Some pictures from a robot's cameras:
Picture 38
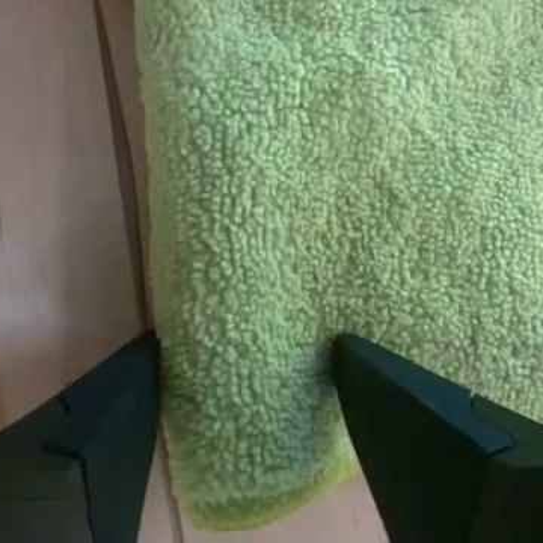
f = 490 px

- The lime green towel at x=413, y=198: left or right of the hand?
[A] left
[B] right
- B
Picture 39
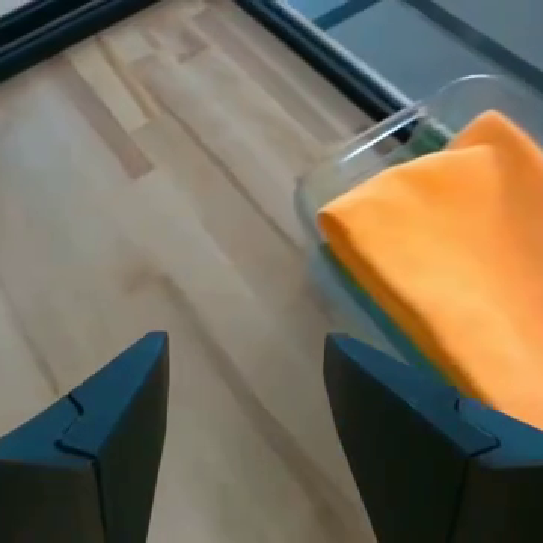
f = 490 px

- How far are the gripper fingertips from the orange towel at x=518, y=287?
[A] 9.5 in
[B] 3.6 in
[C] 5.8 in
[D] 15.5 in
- A
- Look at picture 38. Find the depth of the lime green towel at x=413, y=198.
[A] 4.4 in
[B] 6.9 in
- A
